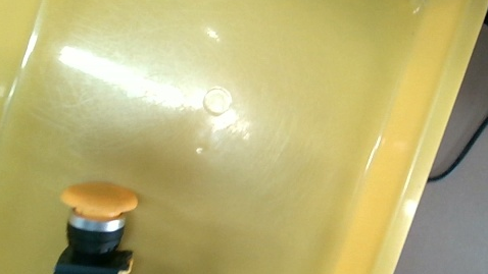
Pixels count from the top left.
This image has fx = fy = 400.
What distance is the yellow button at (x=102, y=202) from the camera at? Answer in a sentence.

In camera coordinates, the yellow button at (x=102, y=202) has a depth of 8 in.

